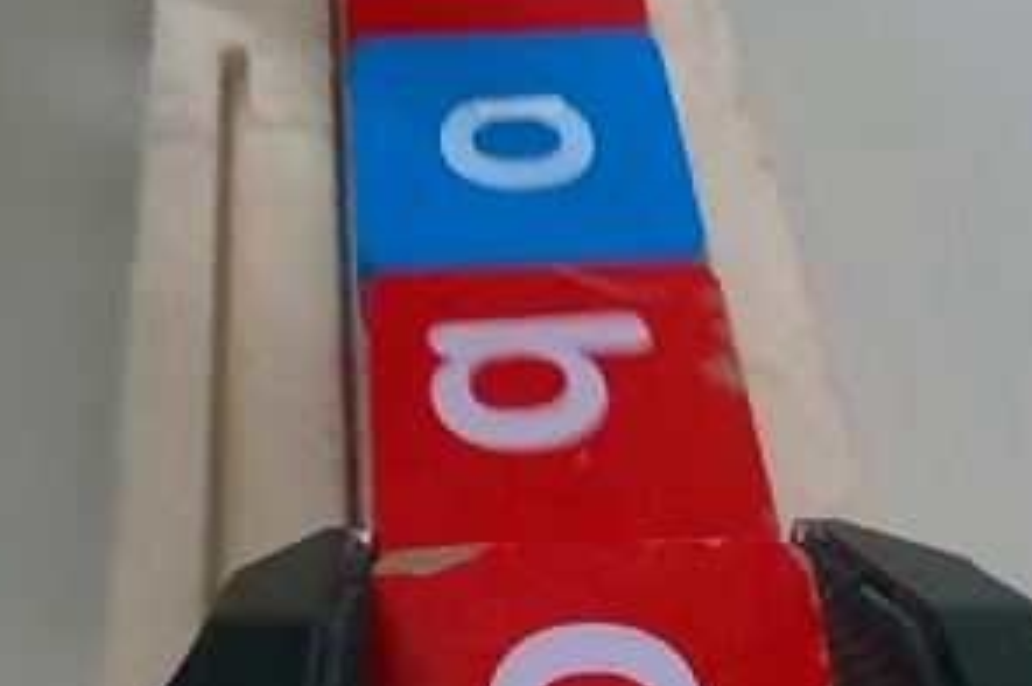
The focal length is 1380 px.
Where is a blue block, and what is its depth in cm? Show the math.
Pixel: (505, 148)
Edges: (350, 160), (679, 142)
Apparent size = sqrt((679 - 350)^2 + (160 - 142)^2) = 329 px
Real size: about 3.0 cm
Depth = focal length * real size / apparent size = 1380 * 3.0 / 329 = 12.6 cm
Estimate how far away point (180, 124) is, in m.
0.14
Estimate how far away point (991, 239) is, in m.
0.13
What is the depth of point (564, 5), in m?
0.14
